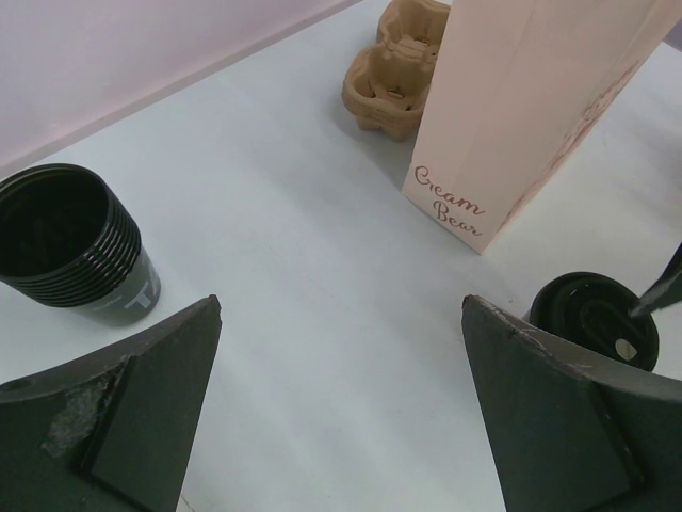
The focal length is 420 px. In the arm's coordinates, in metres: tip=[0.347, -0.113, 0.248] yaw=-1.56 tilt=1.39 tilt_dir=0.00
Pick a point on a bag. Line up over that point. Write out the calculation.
Bag: pixel (529, 74)
Going straight down, the gripper lands at: (332, 413)
Gap right in the image ≈ 0.125 m
Gap up in the image ≈ 0.180 m
Image right, in the arm's axes = (cos(yaw), sin(yaw)) = (cos(-1.56), sin(-1.56)) = (0.011, -1.000)
Image up, in the arm's axes = (-sin(yaw), cos(yaw)) = (1.000, 0.011)
Move = gap right × image right + gap up × image up = 0.125 × (0.011, -1.000) + 0.180 × (1.000, 0.011) = (0.181, -0.123) m
New position = tip + move = (0.347, -0.113) + (0.181, -0.123) = (0.528, -0.236) m
Distance to move = √(0.181² + (-0.123)²) = 0.219 m
Lined up to begin with (within 0.02 m)? 0.219 ≥ 0.02, so no
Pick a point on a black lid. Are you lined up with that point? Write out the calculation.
Black lid: pixel (583, 308)
Going straight down, the gripper lands at: (332, 413)
Gap right in the image ≈ 0.178 m
Gap up in the image ≈ 0.054 m
Image right, in the arm's axes = (cos(yaw), sin(yaw)) = (cos(-1.56), sin(-1.56)) = (0.011, -1.000)
Image up, in the arm's axes = (-sin(yaw), cos(yaw)) = (1.000, 0.011)
Move = gap right × image right + gap up × image up = 0.178 × (0.011, -1.000) + 0.054 × (1.000, 0.011) = (0.056, -0.177) m
New position = tip + move = (0.347, -0.113) + (0.056, -0.177) = (0.403, -0.290) m
Distance to move = √(0.056² + (-0.177)²) = 0.186 m
Lined up (within 0.02 m)? 0.186 ≥ 0.02, so no
